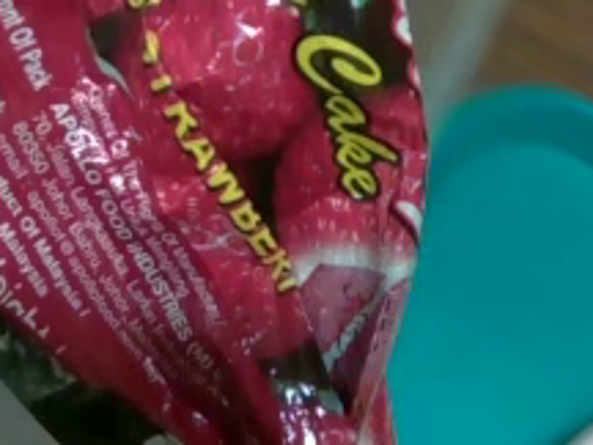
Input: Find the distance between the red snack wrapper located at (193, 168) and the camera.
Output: Somewhere near 8.6 centimeters.
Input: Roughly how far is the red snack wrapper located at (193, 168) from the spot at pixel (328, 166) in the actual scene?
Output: Somewhere around 1.3 centimeters.
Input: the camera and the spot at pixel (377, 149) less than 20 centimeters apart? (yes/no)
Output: yes
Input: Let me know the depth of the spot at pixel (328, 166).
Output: That's 8.9 centimeters.
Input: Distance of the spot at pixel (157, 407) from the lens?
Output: Roughly 8.5 centimeters.
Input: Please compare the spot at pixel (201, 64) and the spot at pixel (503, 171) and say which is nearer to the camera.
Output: The closer one is the spot at pixel (201, 64).
